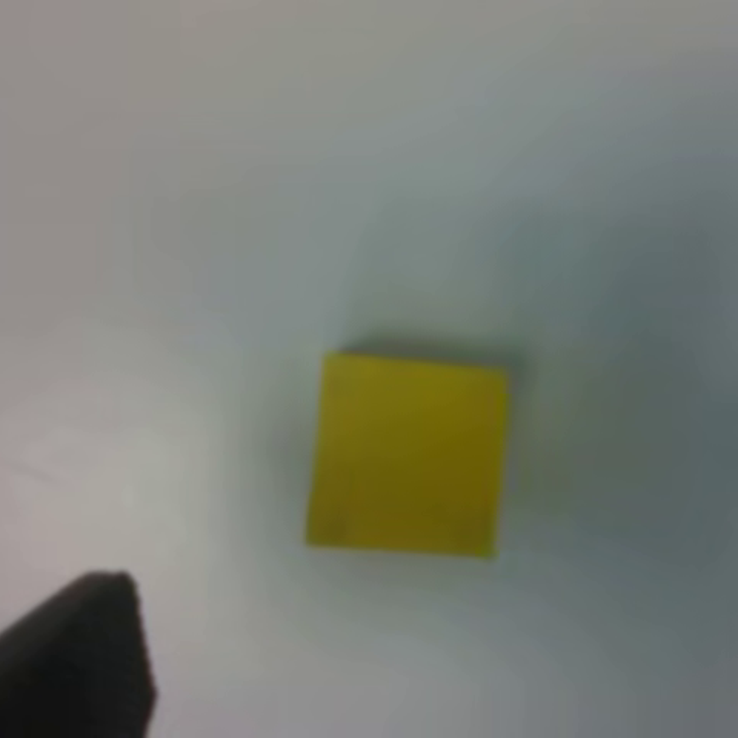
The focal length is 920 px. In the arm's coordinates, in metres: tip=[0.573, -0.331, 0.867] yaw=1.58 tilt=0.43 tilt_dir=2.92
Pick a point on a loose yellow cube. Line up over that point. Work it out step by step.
Loose yellow cube: pixel (409, 452)
Spot straight below the gripper: (459, 535)
Gap right in the picture ≈ -0.010 m
Gap up in the picture ≈ 0.017 m
Picture right, in the arm's axes = (cos(yaw), sin(yaw)) = (cos(1.58), sin(1.58)) = (-0.009, 1.000)
Picture up, in the arm's axes = (-sin(yaw), cos(yaw)) = (-1.000, -0.009)
Move = gap right × picture right + gap up × picture up = -0.010 × (-0.009, 1.000) + 0.017 × (-1.000, -0.009) = (-0.017, -0.010) m
New position = tip + move = (0.573, -0.331) + (-0.017, -0.010) = (0.556, -0.341) m
Distance to move = √((-0.017)² + (-0.010)²) = 0.01972 m
Already lined up (within 0.02 m)? 0.01972 < 0.02, so yes
